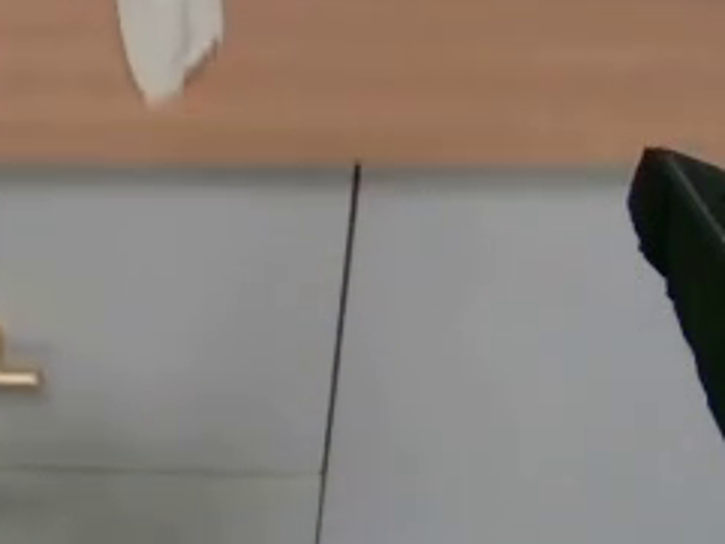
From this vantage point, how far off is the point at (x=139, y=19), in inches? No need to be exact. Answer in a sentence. The point at (x=139, y=19) sits 14 in from the camera.
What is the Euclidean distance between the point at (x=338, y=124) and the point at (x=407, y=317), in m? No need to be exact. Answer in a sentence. The distance from the point at (x=338, y=124) to the point at (x=407, y=317) is 0.12 m.
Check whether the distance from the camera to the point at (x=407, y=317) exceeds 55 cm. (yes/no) no
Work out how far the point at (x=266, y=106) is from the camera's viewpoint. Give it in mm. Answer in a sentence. The distance between the lens and the point at (x=266, y=106) is 330 mm.
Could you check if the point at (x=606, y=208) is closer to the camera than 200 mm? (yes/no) no
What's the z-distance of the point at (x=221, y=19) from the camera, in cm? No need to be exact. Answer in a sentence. The depth of the point at (x=221, y=19) is 35 cm.
